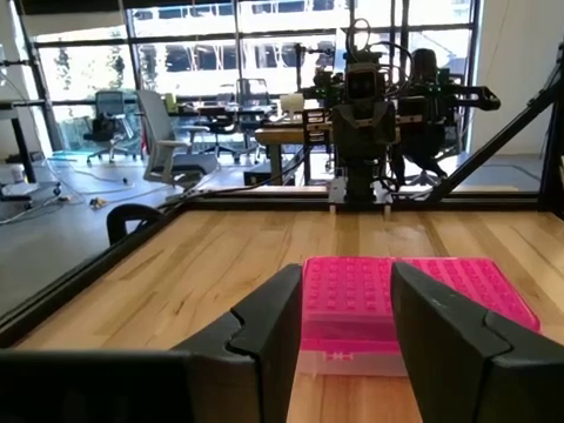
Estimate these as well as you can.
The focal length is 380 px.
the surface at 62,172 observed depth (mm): 4823
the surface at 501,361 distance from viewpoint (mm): 53
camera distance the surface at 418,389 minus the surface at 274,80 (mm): -4254
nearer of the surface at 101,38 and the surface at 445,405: surface at 445,405
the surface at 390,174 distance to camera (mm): 733
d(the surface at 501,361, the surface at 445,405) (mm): 22
